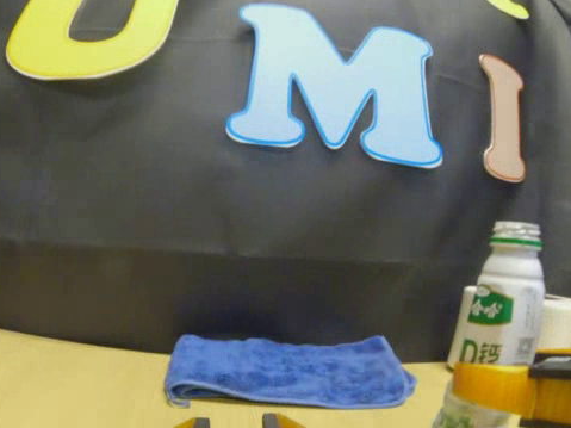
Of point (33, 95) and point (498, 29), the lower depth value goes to point (33, 95).
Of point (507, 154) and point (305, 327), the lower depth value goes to point (305, 327).
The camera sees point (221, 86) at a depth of 24.2 inches.
